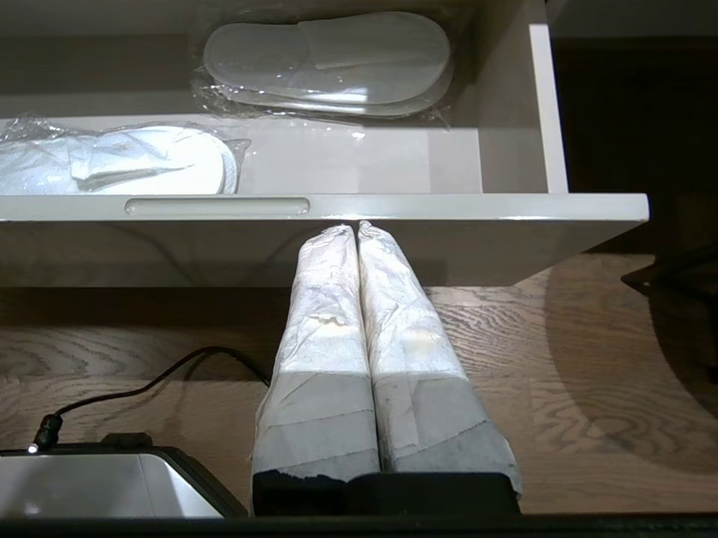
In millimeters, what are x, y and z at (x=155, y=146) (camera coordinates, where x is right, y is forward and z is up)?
(-214, 486, 129)

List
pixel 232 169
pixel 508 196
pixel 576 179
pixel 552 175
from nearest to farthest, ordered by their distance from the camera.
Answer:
pixel 508 196
pixel 552 175
pixel 232 169
pixel 576 179

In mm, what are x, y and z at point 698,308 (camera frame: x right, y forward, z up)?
(622, 945, -74)

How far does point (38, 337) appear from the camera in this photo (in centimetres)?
84.0

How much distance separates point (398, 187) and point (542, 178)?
0.178 meters

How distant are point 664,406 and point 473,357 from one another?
34.4cm

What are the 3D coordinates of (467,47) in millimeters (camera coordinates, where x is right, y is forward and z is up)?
(122, 567, 254)

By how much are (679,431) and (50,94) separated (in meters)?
1.109

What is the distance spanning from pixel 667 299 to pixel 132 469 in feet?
3.102

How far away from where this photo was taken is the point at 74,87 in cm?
53.9

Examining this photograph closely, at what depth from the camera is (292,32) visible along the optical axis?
0.530 meters

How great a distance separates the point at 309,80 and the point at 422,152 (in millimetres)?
148

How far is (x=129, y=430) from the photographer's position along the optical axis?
81.5 cm

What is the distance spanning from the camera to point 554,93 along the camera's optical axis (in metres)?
0.398

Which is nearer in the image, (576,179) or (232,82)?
(232,82)

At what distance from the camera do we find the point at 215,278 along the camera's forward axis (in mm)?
454

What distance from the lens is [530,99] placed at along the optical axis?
1.351ft

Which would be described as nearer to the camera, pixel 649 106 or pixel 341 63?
pixel 341 63

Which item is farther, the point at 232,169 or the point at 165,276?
the point at 232,169

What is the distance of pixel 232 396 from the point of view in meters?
0.841

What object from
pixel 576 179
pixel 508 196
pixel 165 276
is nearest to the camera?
pixel 508 196

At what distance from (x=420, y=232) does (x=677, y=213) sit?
0.858m

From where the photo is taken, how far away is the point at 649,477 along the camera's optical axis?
34.35 inches
